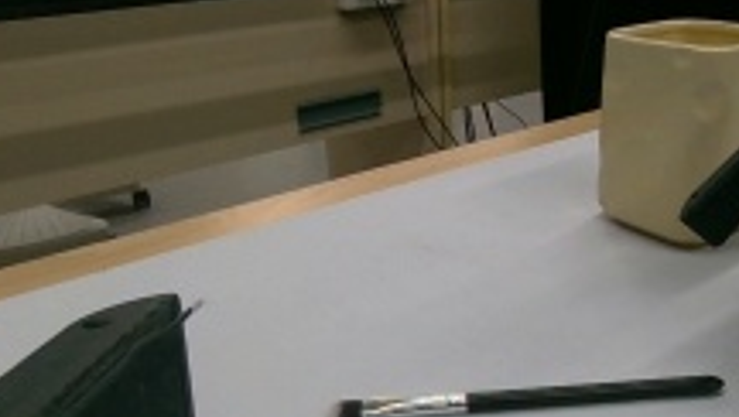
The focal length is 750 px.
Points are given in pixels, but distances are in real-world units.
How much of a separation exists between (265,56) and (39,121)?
439 mm

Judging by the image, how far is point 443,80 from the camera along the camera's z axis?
5.976 ft

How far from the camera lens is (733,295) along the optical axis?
0.342 metres

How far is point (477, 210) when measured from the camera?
47.1cm

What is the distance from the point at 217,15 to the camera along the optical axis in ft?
4.960

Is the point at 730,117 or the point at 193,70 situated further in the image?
the point at 193,70

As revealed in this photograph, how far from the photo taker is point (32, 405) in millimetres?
68

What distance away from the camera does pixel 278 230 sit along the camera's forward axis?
0.464 m

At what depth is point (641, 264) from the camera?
1.249 feet

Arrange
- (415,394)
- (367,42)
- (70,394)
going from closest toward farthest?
(70,394), (415,394), (367,42)

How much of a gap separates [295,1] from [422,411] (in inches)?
55.03

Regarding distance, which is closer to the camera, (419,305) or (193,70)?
(419,305)

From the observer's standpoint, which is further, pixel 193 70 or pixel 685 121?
pixel 193 70

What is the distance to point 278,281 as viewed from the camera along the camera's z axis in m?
0.401

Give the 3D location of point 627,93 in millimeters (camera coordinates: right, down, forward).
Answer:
(139, -62, 392)

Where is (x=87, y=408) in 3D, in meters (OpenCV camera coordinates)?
(-0.026, 0.019, 0.071)

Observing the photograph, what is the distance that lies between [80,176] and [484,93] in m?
0.961

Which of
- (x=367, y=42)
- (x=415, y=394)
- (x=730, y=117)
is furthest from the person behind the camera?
(x=367, y=42)

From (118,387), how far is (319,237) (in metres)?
0.375

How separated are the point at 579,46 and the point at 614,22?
3.27 inches

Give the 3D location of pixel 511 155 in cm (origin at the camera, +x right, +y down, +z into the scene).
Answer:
(11.0, -4.0, 56.8)

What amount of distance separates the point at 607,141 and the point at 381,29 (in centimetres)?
133.9

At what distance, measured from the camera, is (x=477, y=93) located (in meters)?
1.889
